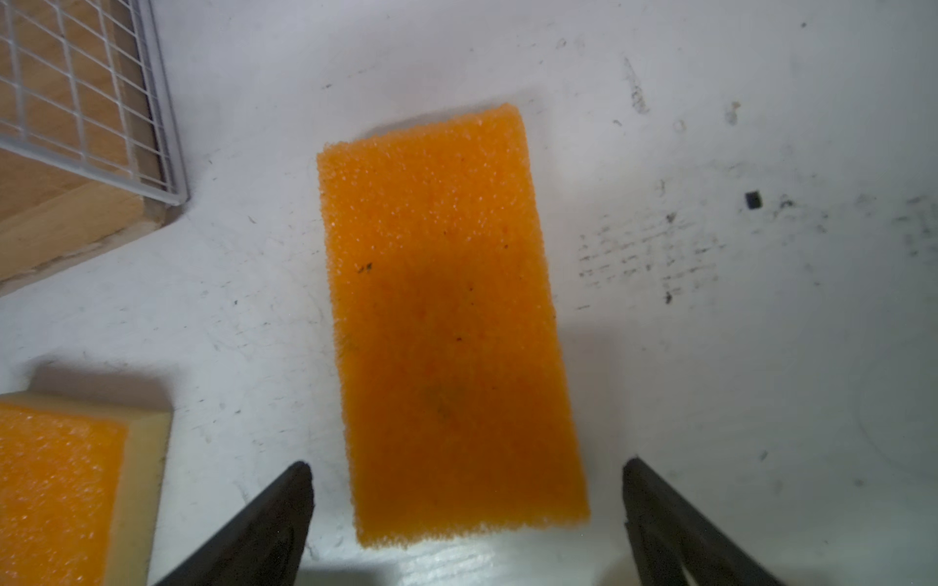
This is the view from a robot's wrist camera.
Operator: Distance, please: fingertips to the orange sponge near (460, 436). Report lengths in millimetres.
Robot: It measures 11 mm.
